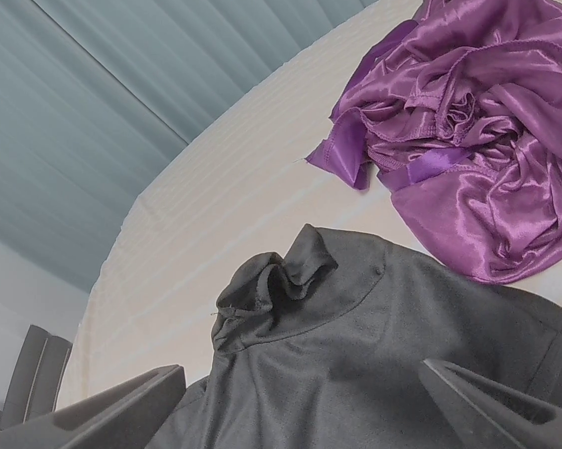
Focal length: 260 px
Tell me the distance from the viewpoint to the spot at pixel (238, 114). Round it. The spot at pixel (238, 114) sits 33 in from the camera.
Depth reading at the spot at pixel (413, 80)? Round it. The photo places the spot at pixel (413, 80) at a depth of 7 in.
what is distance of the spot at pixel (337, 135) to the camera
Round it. The spot at pixel (337, 135) lies at roughly 9 in from the camera.
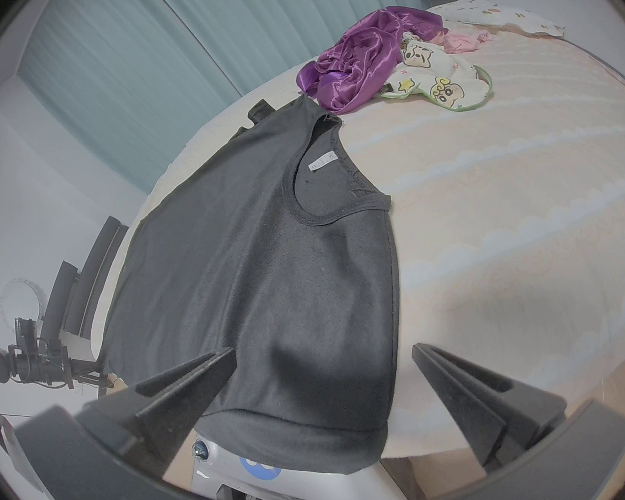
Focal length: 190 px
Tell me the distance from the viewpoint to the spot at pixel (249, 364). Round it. The spot at pixel (249, 364) sits 5 in from the camera.
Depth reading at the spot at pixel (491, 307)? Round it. The photo places the spot at pixel (491, 307) at a depth of 3 in.
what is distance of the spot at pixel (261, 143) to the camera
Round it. The spot at pixel (261, 143) lies at roughly 11 in from the camera.
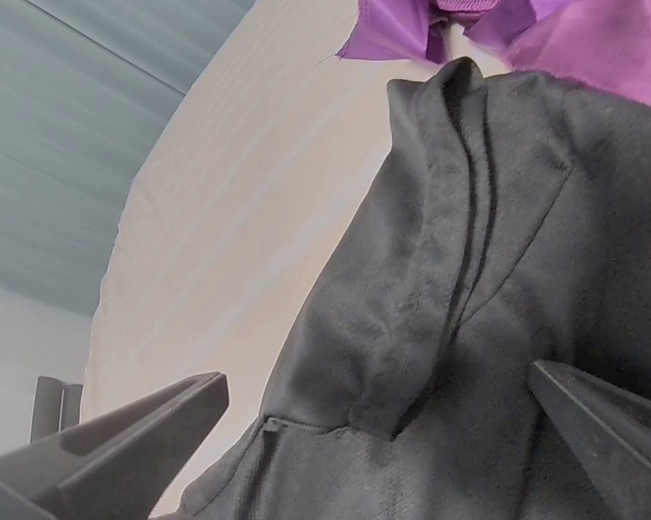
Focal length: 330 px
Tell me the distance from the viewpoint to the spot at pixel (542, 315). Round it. The spot at pixel (542, 315) sits 3 in from the camera.
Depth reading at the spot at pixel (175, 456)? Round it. The photo places the spot at pixel (175, 456) at a depth of 3 in.
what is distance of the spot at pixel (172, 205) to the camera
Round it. The spot at pixel (172, 205) lies at roughly 18 in from the camera.
